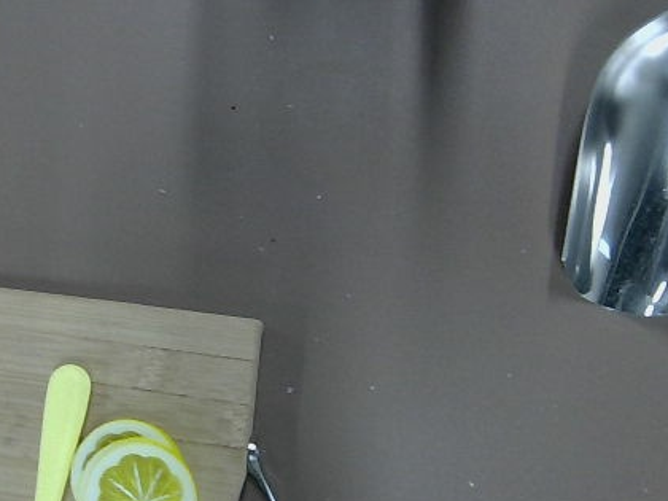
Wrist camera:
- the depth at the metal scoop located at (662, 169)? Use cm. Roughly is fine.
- 36 cm
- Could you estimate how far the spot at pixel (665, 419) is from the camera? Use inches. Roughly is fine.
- 15 in
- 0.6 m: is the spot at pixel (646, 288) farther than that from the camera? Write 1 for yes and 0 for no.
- 0
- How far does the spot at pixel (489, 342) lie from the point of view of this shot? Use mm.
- 385 mm
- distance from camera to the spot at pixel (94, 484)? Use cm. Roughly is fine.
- 35 cm
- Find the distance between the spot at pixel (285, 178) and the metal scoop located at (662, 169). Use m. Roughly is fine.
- 0.18 m
